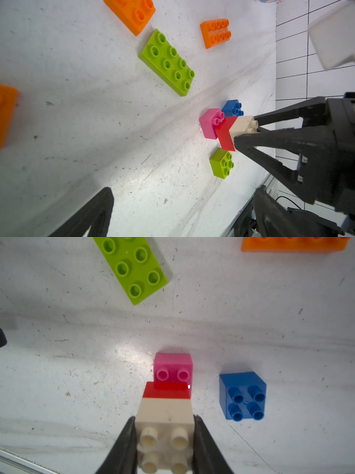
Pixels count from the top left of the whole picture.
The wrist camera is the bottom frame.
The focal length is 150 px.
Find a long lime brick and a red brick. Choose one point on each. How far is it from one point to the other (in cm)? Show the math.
Long lime brick: pixel (125, 252), depth: about 10.6 cm
Red brick: pixel (166, 390), depth: about 10.6 cm
Difference in the image plane: about 9.5 cm
Depth difference = 10.6 - 10.6 = 0.0 cm
Straight-line distance = sqrt(difference in the image plane^2 + depth difference^2) = sqrt(9.5^2 + 0.0^2) = 9.5 cm
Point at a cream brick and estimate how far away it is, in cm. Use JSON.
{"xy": [165, 411], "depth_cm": 8.6}
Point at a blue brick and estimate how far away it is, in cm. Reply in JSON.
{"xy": [243, 394], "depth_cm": 12.0}
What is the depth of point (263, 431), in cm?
15.3
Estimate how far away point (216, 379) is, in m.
0.140
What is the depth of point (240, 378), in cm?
12.9
